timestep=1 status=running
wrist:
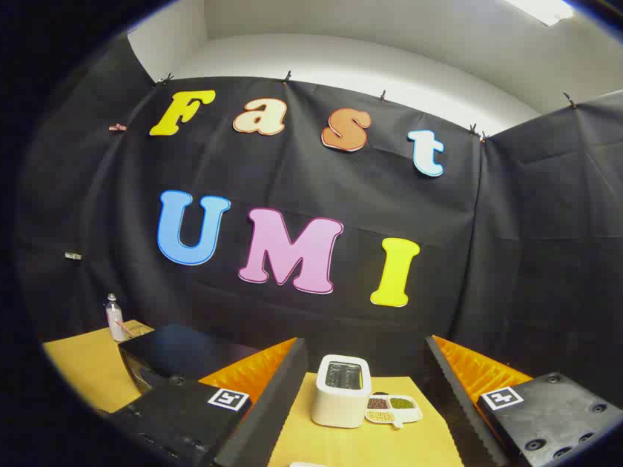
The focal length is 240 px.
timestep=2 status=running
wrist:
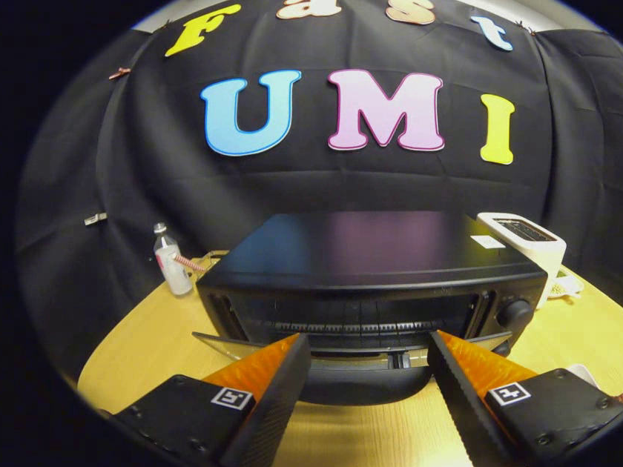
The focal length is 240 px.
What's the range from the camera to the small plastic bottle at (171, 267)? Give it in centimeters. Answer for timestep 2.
49.2
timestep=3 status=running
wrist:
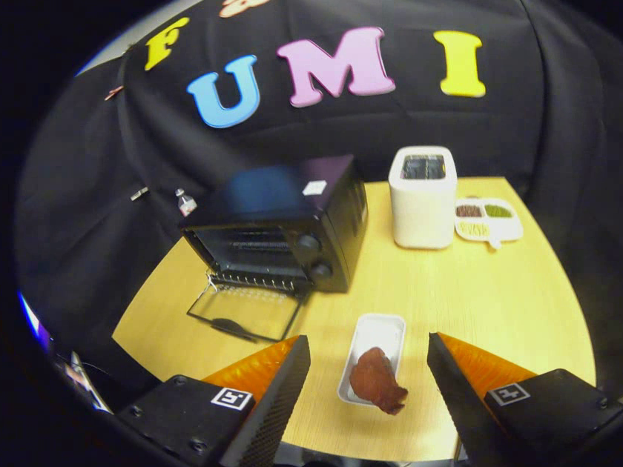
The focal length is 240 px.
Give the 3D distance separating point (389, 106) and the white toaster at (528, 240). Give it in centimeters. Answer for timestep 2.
58.4
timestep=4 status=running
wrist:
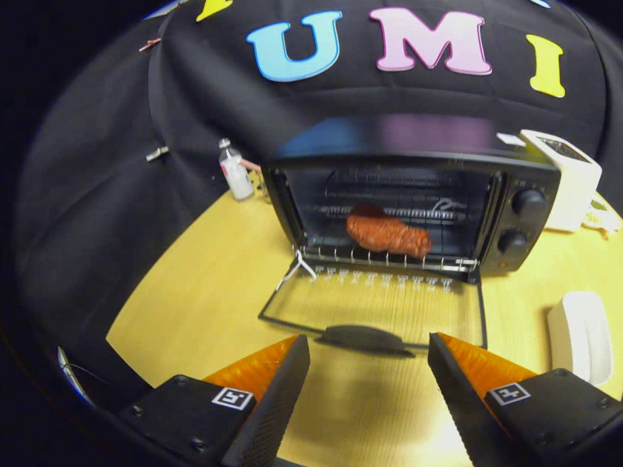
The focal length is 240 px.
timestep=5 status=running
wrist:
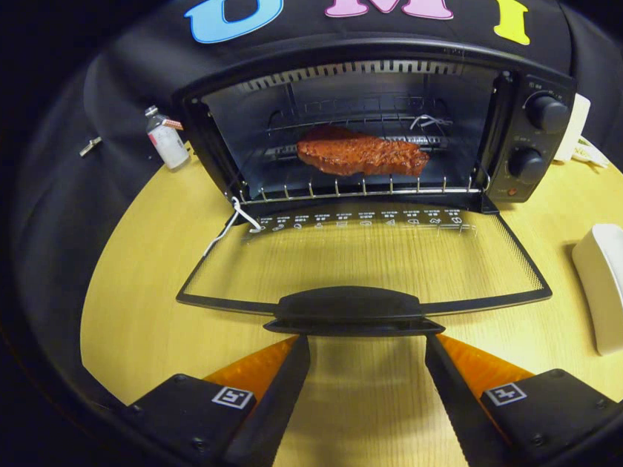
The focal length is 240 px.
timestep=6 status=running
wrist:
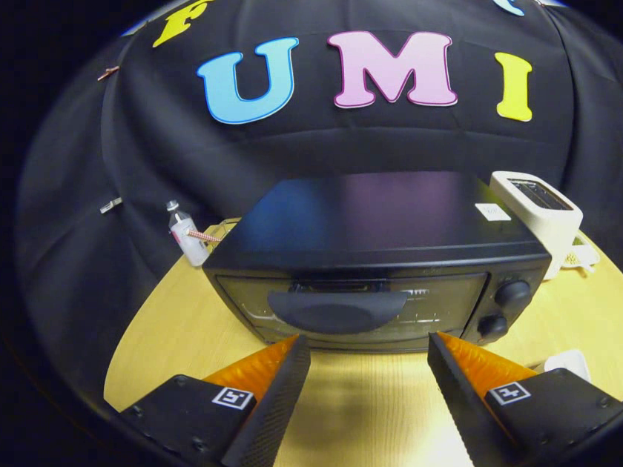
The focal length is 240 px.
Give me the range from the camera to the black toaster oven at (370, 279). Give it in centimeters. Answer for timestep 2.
18.2
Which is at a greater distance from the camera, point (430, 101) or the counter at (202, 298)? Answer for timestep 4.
point (430, 101)
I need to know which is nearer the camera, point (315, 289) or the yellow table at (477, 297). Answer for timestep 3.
yellow table at (477, 297)
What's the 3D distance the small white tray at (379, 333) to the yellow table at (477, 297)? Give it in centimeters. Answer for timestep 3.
17.3
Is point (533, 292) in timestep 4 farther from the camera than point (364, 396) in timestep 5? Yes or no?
Yes.
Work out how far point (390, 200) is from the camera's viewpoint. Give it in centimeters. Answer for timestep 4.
37.1
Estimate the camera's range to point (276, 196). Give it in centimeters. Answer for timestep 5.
27.4
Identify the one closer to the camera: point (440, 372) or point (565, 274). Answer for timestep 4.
point (440, 372)
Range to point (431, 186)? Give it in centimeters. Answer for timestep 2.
68.6
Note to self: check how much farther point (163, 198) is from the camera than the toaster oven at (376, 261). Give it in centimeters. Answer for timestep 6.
66.5
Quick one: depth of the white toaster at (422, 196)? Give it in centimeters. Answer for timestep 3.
37.3
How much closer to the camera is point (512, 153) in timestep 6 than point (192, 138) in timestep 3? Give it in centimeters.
33.1
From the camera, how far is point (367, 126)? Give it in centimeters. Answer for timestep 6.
66.0
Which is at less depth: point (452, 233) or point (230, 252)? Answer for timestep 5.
point (452, 233)
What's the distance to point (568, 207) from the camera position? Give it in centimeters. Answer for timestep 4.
23.2
